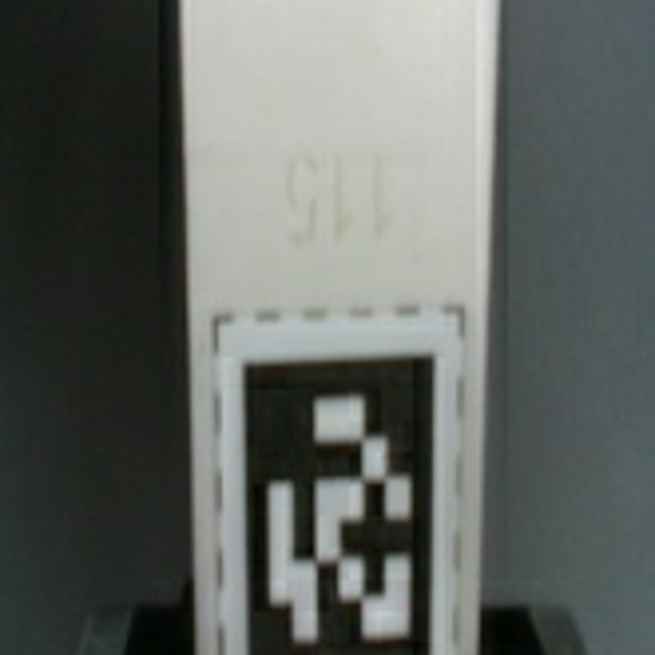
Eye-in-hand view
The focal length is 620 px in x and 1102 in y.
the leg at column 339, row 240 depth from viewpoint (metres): 0.069
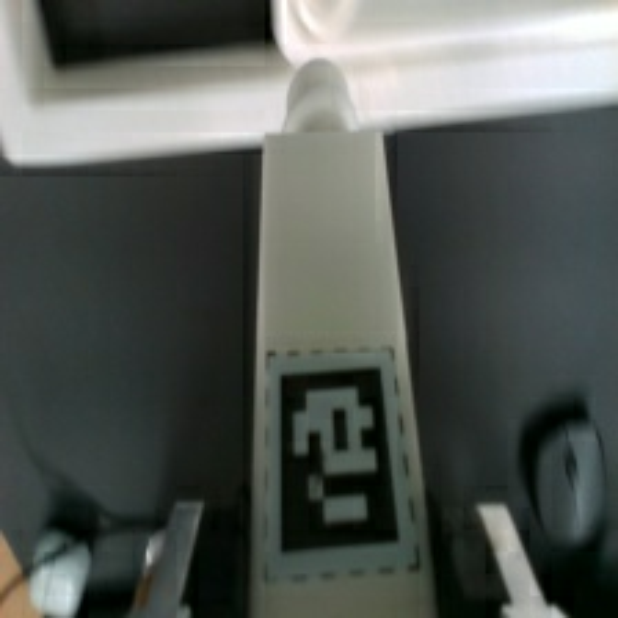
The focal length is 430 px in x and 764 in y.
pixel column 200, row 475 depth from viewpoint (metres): 0.416
